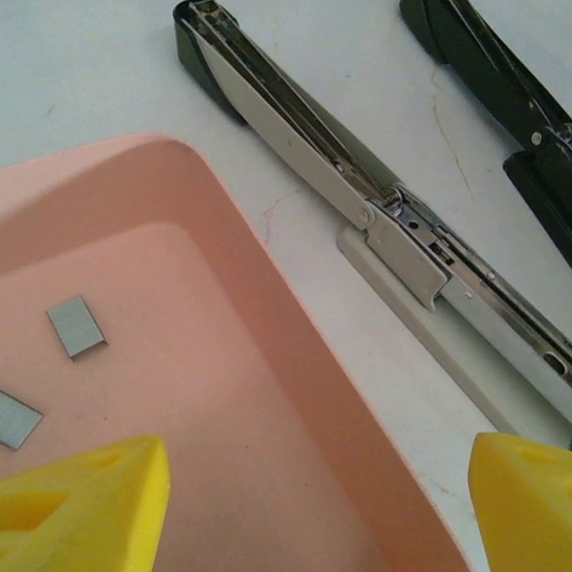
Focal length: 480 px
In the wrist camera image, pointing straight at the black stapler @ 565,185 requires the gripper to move up.
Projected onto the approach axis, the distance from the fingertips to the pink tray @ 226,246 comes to 3 inches.
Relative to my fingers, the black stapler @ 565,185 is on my right.
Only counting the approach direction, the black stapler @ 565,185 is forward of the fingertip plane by 6 inches.
